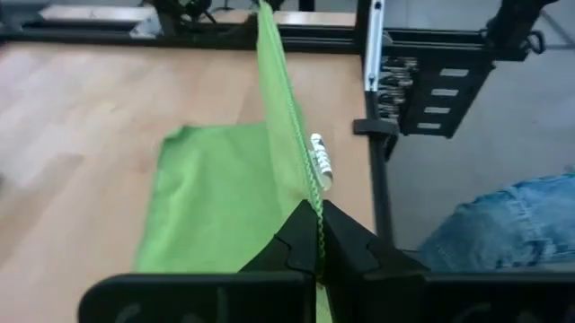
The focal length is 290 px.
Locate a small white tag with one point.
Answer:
(321, 161)

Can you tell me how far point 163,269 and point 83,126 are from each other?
283mm

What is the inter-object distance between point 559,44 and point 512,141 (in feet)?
4.294

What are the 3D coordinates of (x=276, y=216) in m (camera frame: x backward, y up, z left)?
(-0.322, -0.058, 0.015)

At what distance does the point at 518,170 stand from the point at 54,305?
1.756 meters

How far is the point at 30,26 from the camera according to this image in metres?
0.622

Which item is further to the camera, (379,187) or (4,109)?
(4,109)

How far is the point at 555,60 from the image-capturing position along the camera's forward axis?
2.020 metres

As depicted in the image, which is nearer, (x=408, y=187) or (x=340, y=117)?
(x=340, y=117)

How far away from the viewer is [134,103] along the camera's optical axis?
1.518 ft

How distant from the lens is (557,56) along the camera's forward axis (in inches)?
80.82

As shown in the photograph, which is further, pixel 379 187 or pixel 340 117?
pixel 340 117

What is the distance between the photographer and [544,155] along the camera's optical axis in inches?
57.43

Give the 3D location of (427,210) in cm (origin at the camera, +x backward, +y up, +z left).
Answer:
(-127.3, -20.3, -60.3)

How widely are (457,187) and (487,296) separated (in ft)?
4.978

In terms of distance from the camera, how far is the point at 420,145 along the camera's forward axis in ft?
4.966

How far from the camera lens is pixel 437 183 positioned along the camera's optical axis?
1363mm

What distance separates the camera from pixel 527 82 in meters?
1.867
